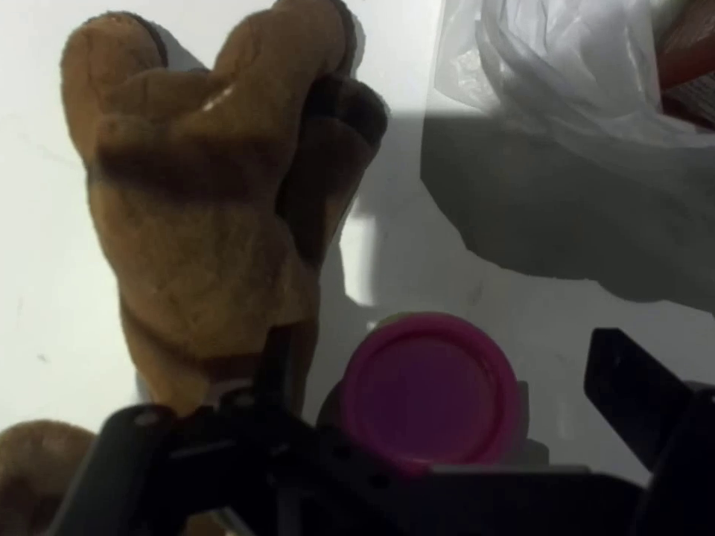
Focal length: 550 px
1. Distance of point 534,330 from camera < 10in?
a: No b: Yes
b
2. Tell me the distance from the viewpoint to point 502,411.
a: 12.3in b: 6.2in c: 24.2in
b
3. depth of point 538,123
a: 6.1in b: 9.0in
a
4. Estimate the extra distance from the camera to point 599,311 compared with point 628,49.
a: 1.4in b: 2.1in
b
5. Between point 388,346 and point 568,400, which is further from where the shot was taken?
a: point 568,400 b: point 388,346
a
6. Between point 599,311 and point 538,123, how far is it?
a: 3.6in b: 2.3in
a
